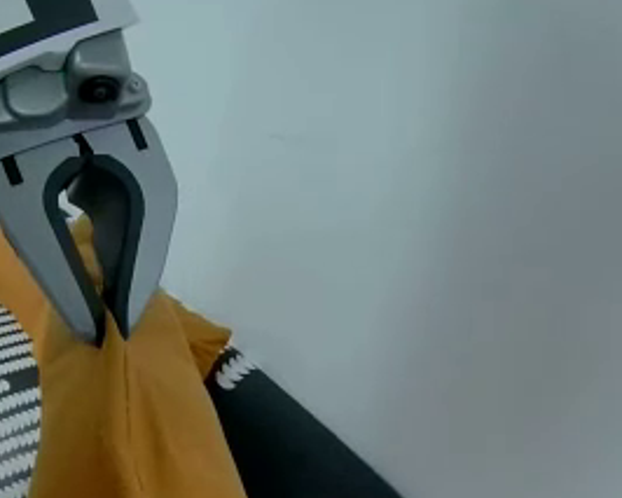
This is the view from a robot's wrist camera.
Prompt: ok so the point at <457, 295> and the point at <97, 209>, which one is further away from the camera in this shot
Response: The point at <457, 295>.

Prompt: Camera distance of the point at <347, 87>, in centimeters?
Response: 50.2 cm.

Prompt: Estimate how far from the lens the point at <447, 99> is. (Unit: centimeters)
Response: 43.7 cm.

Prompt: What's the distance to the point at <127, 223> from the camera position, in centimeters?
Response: 16.9 cm.

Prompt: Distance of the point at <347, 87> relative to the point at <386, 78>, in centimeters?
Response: 5.5 cm.

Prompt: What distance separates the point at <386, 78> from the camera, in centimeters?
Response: 47.2 cm.

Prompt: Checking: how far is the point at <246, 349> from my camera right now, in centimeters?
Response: 67.0 cm.

